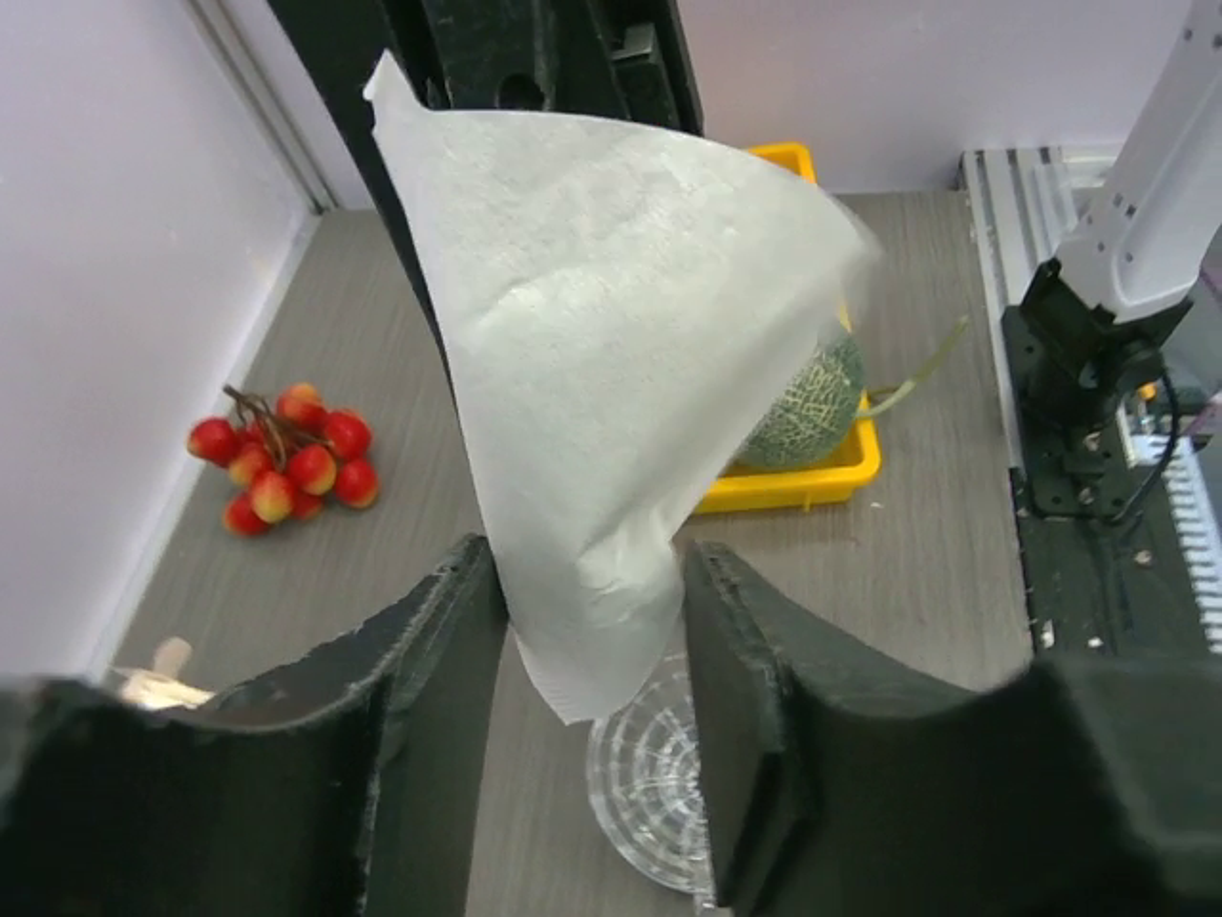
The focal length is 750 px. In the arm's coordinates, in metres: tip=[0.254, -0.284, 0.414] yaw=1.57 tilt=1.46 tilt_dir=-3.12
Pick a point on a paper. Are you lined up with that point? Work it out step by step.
Paper: pixel (638, 281)
Where the gripper would land if it went straight down: (595, 554)
Offset right in the image: about 0.017 m
Offset up in the image: about 0.022 m
Image right, in the arm's axes = (cos(yaw), sin(yaw)) = (cos(1.57), sin(1.57)) = (0.001, 1.000)
Image up, in the arm's axes = (-sin(yaw), cos(yaw)) = (-1.000, 0.001)
Move = offset right * image right + offset up * image up = 0.017 * (0.001, 1.000) + 0.022 * (-1.000, 0.001) = (-0.022, 0.017) m
New position = tip + move = (0.254, -0.284) + (-0.022, 0.017) = (0.232, -0.267) m
Distance to move = sqrt((-0.022)^2 + 0.017^2) = 0.028 m
Lined up (within 0.02 m)? 0.028 >= 0.02, so no
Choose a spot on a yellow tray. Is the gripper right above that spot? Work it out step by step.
Yellow tray: pixel (829, 482)
Where the gripper would land if it went straight down: (595, 554)
Offset right in the image: about 0.096 m
Offset up in the image: about 0.208 m
Image right, in the arm's axes = (cos(yaw), sin(yaw)) = (cos(1.57), sin(1.57)) = (0.001, 1.000)
Image up, in the arm's axes = (-sin(yaw), cos(yaw)) = (-1.000, 0.001)
Move = offset right * image right + offset up * image up = 0.096 * (0.001, 1.000) + 0.208 * (-1.000, 0.001) = (-0.208, 0.096) m
New position = tip + move = (0.254, -0.284) + (-0.208, 0.096) = (0.046, -0.188) m
Distance to move = sqrt((-0.208)^2 + 0.096^2) = 0.229 m
Lined up (within 0.02 m)? 0.229 >= 0.02, so no
